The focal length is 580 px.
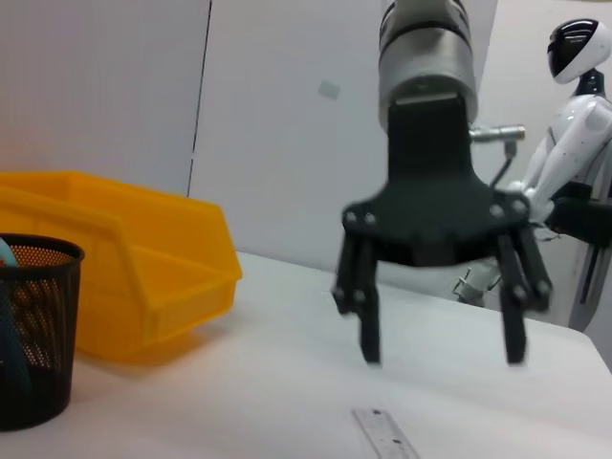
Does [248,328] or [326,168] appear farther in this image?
[326,168]

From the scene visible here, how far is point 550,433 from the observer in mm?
476

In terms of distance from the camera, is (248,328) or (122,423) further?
(248,328)

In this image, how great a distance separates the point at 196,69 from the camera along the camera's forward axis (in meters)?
0.872

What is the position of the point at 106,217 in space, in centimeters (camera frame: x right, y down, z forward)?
(-14.3, -1.0, 43.4)

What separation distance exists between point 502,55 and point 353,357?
6.971ft

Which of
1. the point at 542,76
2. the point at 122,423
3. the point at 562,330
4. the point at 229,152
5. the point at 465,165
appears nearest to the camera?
the point at 465,165

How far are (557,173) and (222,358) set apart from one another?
1666 millimetres

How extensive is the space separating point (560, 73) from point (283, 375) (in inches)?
74.97

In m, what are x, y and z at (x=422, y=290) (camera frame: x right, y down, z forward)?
(0.179, 0.086, 0.850)

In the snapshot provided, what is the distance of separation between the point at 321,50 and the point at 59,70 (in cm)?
37.8

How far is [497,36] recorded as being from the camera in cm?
236.2

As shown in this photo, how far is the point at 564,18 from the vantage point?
2.285 meters

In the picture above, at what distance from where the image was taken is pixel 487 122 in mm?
2400

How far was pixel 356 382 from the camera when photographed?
0.510 meters

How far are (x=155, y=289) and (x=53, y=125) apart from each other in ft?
0.665

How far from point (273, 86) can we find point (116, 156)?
0.874 ft

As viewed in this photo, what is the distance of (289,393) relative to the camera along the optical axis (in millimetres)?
468

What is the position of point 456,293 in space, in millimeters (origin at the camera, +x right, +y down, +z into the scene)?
(577, 226, 2146)

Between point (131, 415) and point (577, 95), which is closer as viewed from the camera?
point (131, 415)

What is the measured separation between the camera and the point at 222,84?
2.898 feet

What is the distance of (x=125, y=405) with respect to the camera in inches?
16.14

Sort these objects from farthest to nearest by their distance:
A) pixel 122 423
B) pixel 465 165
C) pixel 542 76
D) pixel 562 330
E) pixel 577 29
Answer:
pixel 542 76 → pixel 577 29 → pixel 562 330 → pixel 122 423 → pixel 465 165
